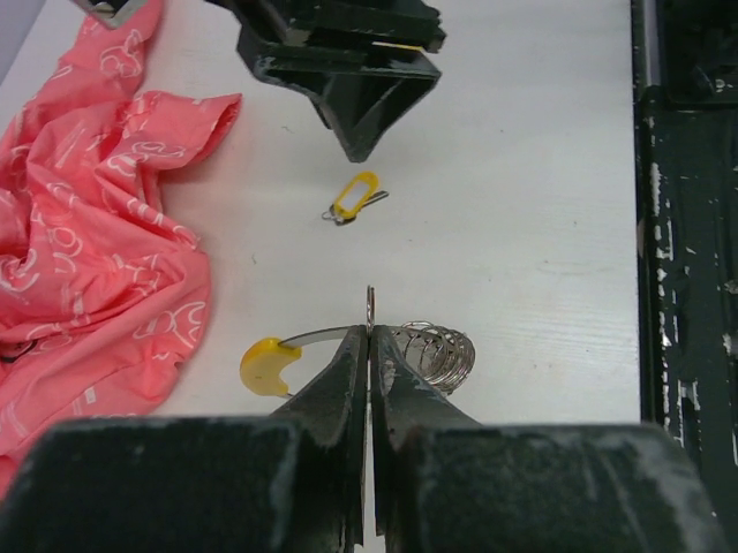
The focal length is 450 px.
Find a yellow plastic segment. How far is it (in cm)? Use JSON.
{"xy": [364, 184], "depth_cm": 39.6}
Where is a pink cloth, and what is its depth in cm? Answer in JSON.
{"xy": [106, 279], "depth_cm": 35.4}
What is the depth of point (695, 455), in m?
0.28
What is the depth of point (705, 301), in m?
0.31
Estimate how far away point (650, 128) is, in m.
0.37
